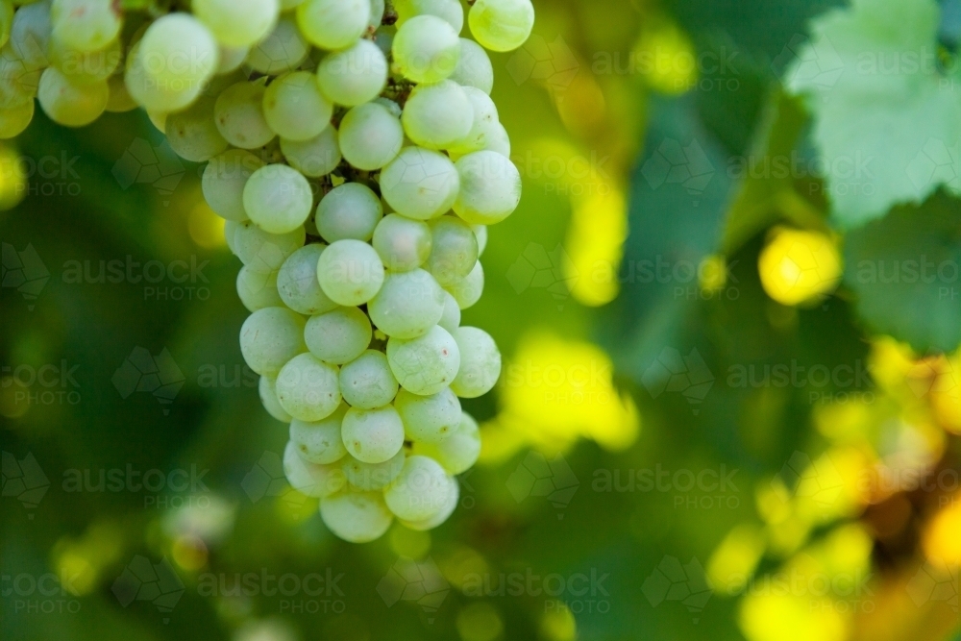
So how far is the green grape at pixel (420,184) from the spot at pixel (872,150), in cm? Leave out the unit.
11.7
what depth is the green grape at pixel (420,184) at
Give it in cm. Leave out the unit.
26.6
Which sits closer to the camera, the spot at pixel (872,150) or the spot at pixel (473,169), in this frame?
spot at pixel (473,169)
how far away is the spot at pixel (454,196) from the camera in this shot
Give it in cm. Leave out the unit.
27.1
Let me know the depth of the spot at pixel (858,47). Give it in cm. Leave out the unit.
31.8
So how far is the spot at pixel (473,169) from the spot at pixel (454,196), in cm? Leave out the unit.
0.7
